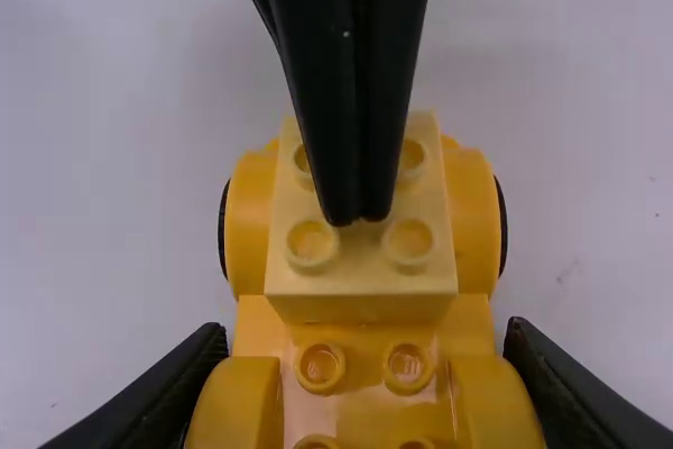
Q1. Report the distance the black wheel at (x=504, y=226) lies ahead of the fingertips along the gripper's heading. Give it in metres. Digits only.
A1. 0.010

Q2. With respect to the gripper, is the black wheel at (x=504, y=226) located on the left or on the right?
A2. right

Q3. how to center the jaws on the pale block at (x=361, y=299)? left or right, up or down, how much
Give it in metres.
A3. left 0.000; up 0.025

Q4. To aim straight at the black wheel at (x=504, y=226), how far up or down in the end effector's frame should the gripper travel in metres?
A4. up 0.024

